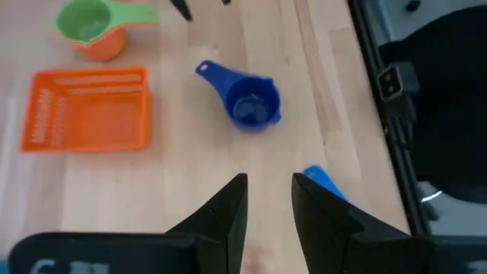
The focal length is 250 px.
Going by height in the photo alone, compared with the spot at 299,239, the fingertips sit higher.
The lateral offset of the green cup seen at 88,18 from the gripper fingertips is 263 mm to the left.
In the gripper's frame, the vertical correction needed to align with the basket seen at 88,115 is 37 mm down.
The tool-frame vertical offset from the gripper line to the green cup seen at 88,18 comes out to 104 mm up.
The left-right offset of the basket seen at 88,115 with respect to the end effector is 250 mm to the left.
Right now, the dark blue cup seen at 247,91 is 275 mm from the gripper tips.
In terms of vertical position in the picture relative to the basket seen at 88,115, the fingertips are further down.
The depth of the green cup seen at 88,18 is 390 mm.
